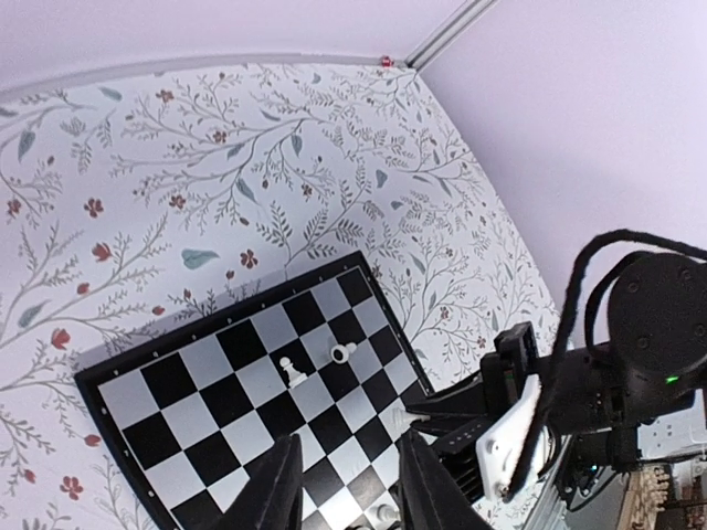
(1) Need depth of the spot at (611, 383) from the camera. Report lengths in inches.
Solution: roughly 7.0 inches
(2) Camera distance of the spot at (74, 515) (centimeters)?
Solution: roughly 16.6 centimeters
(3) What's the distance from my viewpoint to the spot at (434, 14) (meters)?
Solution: roughly 0.567 meters
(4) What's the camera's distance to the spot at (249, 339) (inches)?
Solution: roughly 10.9 inches
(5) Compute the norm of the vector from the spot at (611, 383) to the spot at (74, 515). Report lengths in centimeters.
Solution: roughly 35.4 centimeters
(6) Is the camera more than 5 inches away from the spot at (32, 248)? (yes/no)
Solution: yes
